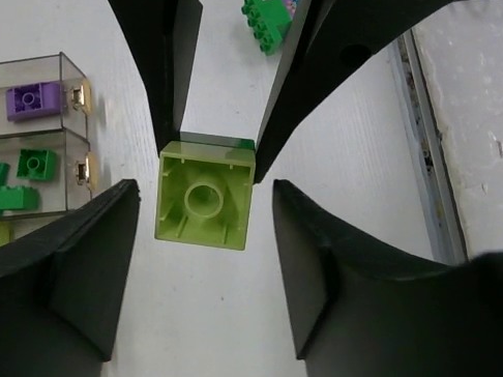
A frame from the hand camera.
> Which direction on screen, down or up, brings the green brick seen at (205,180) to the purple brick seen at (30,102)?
up
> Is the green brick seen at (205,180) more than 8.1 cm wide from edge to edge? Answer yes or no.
no
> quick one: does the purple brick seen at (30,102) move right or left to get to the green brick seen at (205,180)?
right
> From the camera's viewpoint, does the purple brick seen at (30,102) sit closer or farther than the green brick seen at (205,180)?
farther
